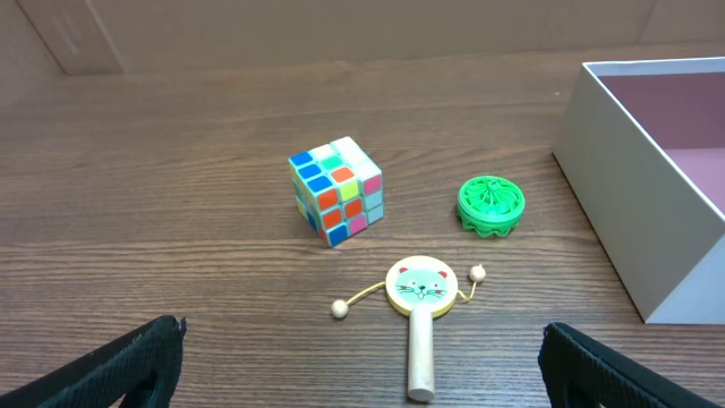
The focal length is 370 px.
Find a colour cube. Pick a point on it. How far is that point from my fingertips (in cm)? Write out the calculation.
Where the fingertips would meet: at (360, 335), depth ≈ 9.5 cm
Colour cube: at (335, 173), depth ≈ 27.8 cm
Forward = object depth − fingertip depth = 27.8 − 9.5 = 18.3 cm
Right of the fingertips ≈ -2.0 cm
Down from the fingertips ≈ -5.7 cm
Straight-line distance = √(forward² + right² + down²) = √(18.3² + (-2.0)² + (-5.7)²) = 19.3 cm
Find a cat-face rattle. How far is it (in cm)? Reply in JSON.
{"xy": [421, 282], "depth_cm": 26.0}
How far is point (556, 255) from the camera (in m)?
0.280
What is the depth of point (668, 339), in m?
0.228
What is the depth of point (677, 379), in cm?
21.1
